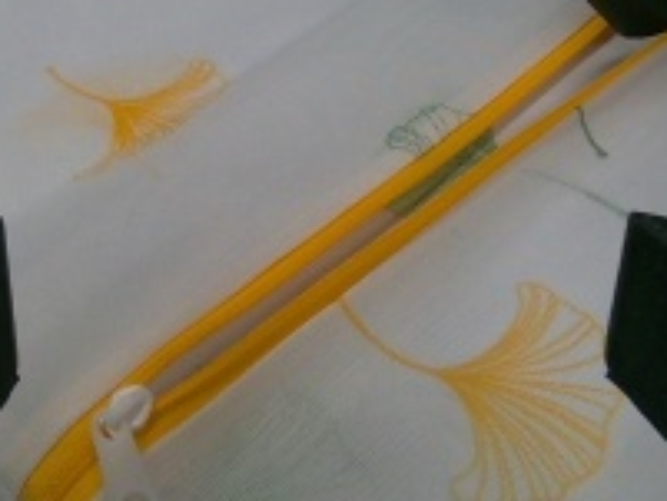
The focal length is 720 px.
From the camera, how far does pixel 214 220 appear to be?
0.171m

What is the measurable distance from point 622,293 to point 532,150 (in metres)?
0.094

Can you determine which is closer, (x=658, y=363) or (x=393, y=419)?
(x=658, y=363)

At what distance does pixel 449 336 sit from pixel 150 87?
108 mm

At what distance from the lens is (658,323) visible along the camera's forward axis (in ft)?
0.301

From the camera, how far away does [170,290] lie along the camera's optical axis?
15.8cm

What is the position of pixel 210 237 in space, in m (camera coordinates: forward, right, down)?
(0.167, -0.029, -0.003)

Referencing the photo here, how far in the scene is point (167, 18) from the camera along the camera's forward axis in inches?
8.60

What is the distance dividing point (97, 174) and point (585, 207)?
0.118 metres

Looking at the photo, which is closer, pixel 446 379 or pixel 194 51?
pixel 446 379

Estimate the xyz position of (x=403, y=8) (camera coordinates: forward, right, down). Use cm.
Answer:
(22.0, 2.0, -7.4)

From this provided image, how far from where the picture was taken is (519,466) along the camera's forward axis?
139 millimetres

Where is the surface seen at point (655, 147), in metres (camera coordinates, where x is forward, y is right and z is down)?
(0.186, 0.077, -0.025)

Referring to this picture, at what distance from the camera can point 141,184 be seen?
0.177 m

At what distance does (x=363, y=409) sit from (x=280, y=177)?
0.063 m

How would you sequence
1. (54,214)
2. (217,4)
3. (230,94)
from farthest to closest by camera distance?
(217,4) > (230,94) > (54,214)

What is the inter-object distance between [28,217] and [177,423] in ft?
0.224

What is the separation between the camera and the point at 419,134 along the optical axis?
188 mm

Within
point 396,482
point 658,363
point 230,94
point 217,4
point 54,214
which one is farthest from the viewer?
point 217,4

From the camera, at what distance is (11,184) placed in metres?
0.177

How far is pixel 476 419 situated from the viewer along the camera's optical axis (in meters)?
0.144

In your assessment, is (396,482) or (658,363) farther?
(396,482)

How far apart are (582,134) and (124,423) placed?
5.13 inches
